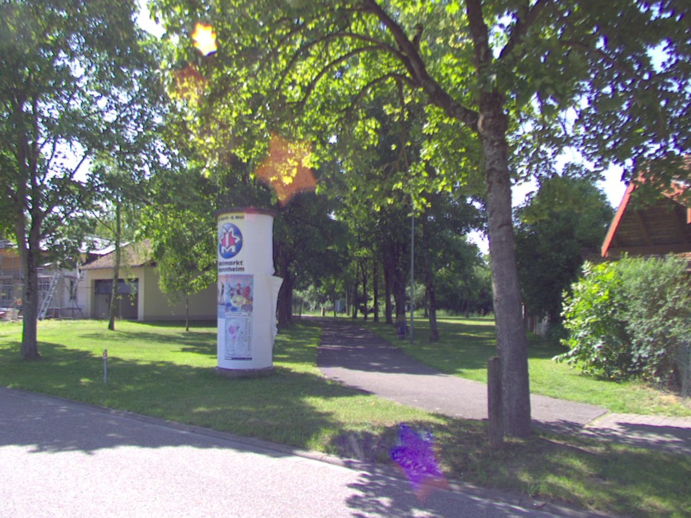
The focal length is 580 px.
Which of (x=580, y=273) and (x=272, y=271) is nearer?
(x=272, y=271)

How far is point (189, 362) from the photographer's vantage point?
14538mm

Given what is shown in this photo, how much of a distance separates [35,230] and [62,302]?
2623 cm

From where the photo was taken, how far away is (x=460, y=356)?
17144 millimetres

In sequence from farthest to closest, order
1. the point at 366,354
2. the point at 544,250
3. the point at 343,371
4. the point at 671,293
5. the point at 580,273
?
the point at 544,250
the point at 580,273
the point at 366,354
the point at 343,371
the point at 671,293

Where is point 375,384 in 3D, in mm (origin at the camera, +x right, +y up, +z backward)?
(550, -2321, -11046)

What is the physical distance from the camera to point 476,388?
1089cm

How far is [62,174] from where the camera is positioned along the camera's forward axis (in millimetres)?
13241

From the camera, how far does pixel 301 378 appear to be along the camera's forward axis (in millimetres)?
11444

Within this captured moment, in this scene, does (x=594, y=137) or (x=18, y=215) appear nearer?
(x=594, y=137)

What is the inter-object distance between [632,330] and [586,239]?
9667 mm

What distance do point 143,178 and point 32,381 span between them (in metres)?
4.99

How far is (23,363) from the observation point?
13.4 m

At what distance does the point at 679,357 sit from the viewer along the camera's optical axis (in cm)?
1031

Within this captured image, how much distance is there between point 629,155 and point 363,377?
6.41m

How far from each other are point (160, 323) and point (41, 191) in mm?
21198

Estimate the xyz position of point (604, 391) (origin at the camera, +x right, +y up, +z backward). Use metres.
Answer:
(4.36, -2.20, -10.27)

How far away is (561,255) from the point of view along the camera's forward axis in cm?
2172

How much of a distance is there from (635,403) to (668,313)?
6.66ft

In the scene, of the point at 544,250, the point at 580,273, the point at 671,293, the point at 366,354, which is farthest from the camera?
the point at 544,250

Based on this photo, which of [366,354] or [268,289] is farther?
[366,354]

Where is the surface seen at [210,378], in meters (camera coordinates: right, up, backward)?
(-2.69, -2.32, -11.15)

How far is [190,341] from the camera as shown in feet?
72.8
